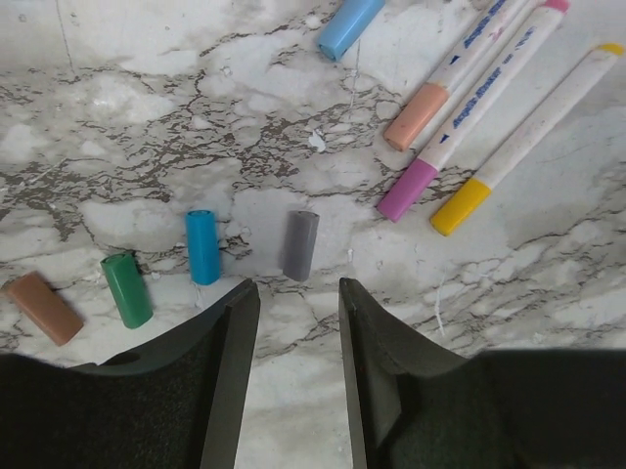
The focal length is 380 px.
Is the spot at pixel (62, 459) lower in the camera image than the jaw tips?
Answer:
yes
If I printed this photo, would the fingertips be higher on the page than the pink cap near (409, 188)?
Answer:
no
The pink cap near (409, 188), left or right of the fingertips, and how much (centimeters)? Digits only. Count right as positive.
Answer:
+5.0
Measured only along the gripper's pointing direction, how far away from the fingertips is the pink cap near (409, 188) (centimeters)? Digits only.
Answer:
4.9
